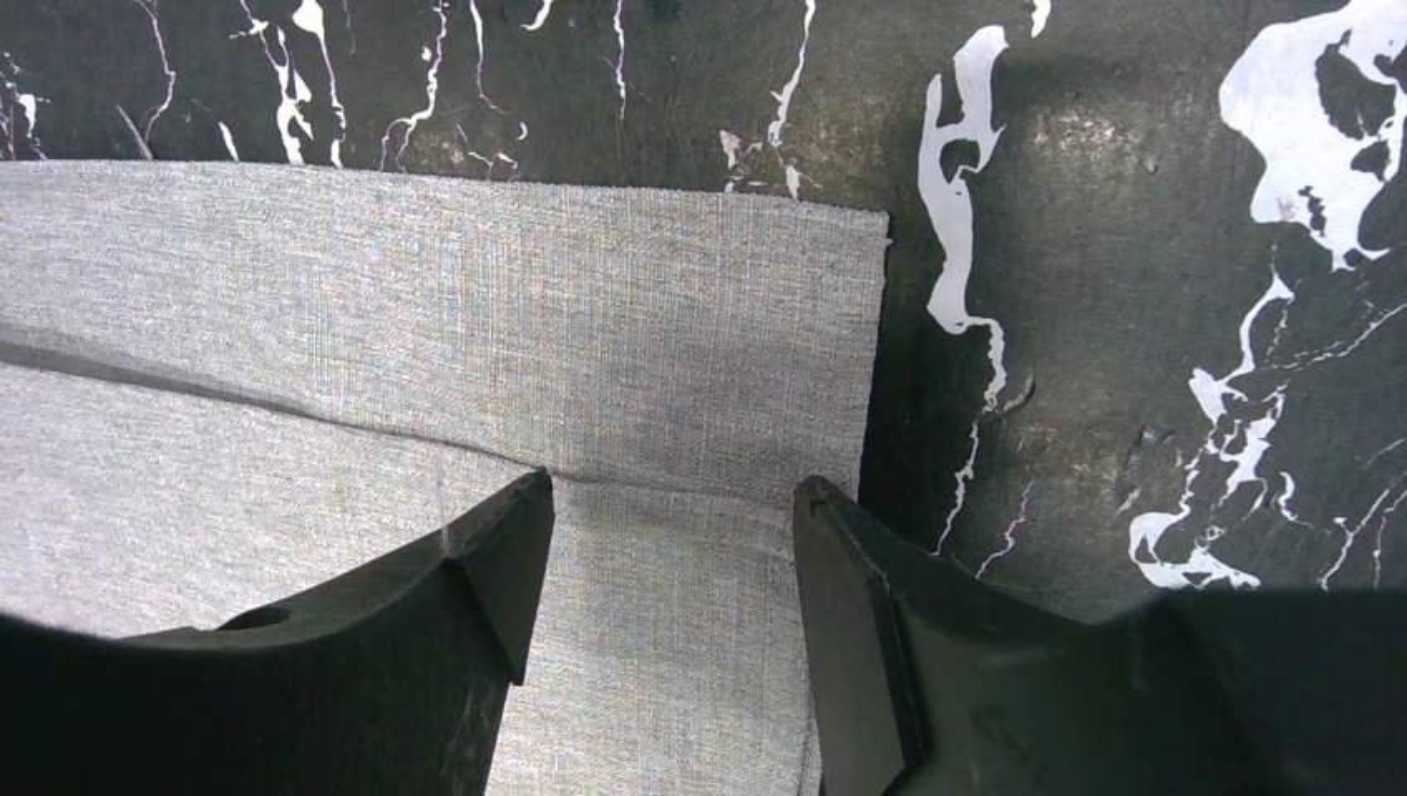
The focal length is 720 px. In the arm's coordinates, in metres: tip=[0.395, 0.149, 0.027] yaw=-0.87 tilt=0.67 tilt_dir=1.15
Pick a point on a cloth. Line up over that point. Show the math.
Cloth: at (309, 344)
Where the gripper would land: (688, 469)
Gap right in the image ≈ -0.101 m
Gap up in the image ≈ 0.023 m
Image right, in the arm's axes = (cos(yaw), sin(yaw)) = (cos(-0.87), sin(-0.87)) = (0.645, -0.764)
Image up, in the arm's axes = (-sin(yaw), cos(yaw)) = (0.764, 0.645)
Move = gap right × image right + gap up × image up = -0.101 × (0.645, -0.764) + 0.023 × (0.764, 0.645) = (-0.048, 0.092) m
New position = tip + move = (0.395, 0.149) + (-0.048, 0.092) = (0.347, 0.241) m
Length of the move = √((-0.048)² + 0.092²) = 0.104 m
Lined up before moving (within 0.02 m)? 0.104 ≥ 0.02, so no
